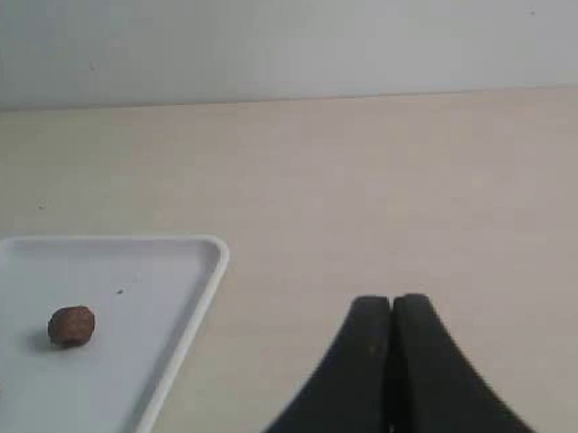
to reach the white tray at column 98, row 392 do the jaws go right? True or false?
false
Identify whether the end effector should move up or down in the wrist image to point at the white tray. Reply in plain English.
In the camera picture, the jaws need to travel toward the white tray by going down.
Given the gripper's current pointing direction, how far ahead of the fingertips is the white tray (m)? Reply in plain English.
Looking down the gripper's axis, the fingertips are behind the white tray by 0.199 m.
